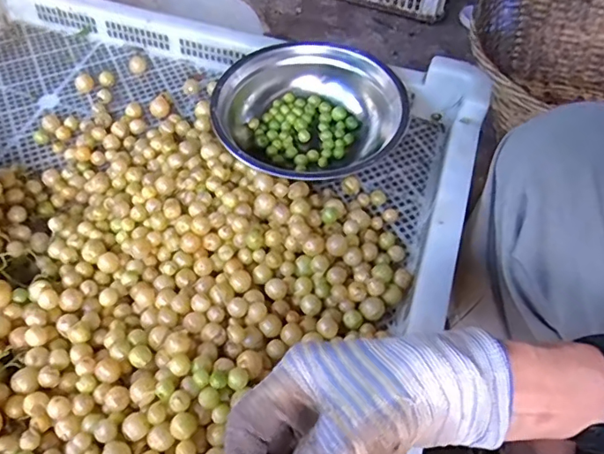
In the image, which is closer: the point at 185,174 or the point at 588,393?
the point at 588,393

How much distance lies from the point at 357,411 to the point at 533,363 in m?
0.104

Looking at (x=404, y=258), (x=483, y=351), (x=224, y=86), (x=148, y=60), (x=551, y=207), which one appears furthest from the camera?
(x=148, y=60)

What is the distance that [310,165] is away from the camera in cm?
52.0

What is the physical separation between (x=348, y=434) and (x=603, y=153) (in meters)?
0.284

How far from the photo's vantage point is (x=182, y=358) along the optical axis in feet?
1.170

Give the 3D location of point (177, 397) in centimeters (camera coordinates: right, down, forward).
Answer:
(-8.1, 11.1, 33.7)

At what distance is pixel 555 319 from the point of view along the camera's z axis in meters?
0.434

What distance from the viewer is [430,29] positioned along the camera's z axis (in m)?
1.208

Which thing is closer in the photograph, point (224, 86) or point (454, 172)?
point (454, 172)

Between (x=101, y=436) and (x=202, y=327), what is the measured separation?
0.099 meters

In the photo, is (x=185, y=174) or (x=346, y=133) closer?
(x=185, y=174)

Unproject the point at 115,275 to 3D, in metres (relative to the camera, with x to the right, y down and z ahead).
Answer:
(-0.152, 0.039, 0.422)

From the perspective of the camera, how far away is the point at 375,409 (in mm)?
242

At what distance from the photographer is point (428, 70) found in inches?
20.96

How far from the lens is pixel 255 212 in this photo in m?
0.450

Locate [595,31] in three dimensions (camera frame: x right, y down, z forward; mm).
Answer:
(586, -390, 1066)

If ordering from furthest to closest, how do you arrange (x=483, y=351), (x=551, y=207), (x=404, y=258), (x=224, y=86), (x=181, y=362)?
(x=224, y=86) → (x=404, y=258) → (x=551, y=207) → (x=181, y=362) → (x=483, y=351)

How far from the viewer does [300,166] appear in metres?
0.511

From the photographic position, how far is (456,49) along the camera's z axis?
1.185 metres

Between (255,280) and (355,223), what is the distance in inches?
4.09

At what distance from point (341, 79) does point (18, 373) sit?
0.395 meters

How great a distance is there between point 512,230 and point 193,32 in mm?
397
